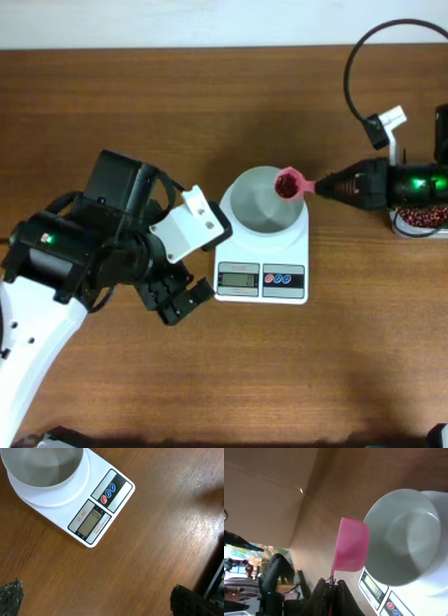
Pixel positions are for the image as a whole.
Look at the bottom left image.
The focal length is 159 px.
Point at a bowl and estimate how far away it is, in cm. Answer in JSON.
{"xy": [42, 467], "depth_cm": 27.2}
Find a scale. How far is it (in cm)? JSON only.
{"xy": [99, 511], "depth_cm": 29.9}
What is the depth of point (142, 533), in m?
0.321
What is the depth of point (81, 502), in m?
0.293
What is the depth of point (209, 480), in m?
0.337
